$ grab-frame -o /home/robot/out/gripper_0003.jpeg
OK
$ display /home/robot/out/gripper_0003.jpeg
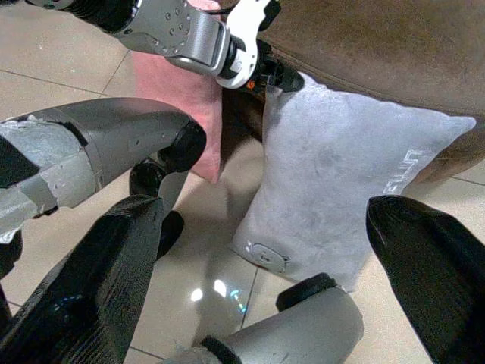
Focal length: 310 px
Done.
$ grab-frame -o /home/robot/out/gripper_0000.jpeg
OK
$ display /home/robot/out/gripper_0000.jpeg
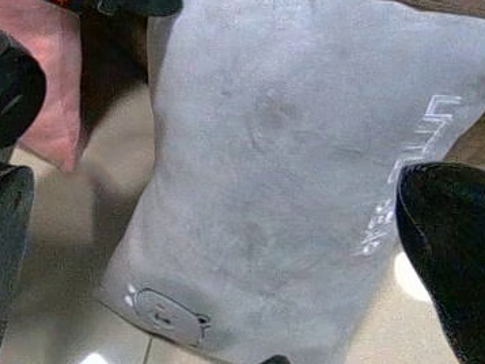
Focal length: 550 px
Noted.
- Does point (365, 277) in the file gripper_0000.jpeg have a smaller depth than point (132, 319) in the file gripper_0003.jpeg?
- no
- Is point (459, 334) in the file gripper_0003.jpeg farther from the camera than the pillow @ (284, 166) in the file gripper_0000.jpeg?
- no
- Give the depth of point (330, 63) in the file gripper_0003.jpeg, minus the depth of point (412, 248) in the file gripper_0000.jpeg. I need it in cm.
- 31.0 cm
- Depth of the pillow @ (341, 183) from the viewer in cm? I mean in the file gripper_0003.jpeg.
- around 42.6 cm
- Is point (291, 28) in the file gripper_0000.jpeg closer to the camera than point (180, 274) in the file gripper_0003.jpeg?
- yes
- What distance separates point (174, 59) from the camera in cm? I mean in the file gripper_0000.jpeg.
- around 38.4 cm
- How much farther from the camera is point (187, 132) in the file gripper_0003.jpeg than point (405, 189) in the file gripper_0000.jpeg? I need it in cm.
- 36.2 cm
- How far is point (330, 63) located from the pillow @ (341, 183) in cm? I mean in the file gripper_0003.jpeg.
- around 16.4 cm
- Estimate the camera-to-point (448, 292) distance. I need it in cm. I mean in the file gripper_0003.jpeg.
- around 6.7 cm
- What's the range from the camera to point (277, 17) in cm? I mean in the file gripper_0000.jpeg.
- around 34.7 cm
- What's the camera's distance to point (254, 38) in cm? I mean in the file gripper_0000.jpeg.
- around 35.1 cm
